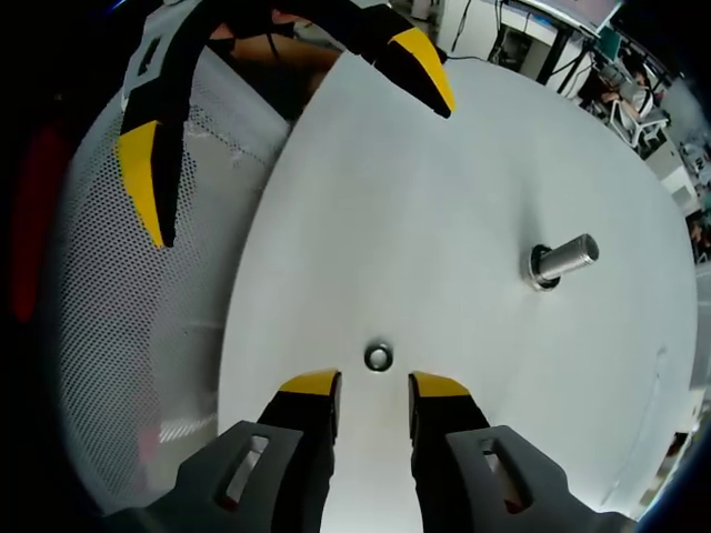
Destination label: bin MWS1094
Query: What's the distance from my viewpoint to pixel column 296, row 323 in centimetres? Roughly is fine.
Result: 15cm.
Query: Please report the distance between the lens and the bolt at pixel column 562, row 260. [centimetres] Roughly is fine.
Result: 11cm.
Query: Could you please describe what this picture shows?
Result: It shows a wrist-level view of a white table with a small metal ring and an upright metal pin on it, black and yellow gripper fingers at the bottom, a second similar gripper at the top left, and a cluttered room behind.
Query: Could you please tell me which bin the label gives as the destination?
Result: Bin MWS1094
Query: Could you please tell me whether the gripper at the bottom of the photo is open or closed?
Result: The gripper is open, with a clear gap between its two fingers.
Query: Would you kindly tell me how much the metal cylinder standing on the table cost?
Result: I'm sorry, but I can't tell its price from a photo.
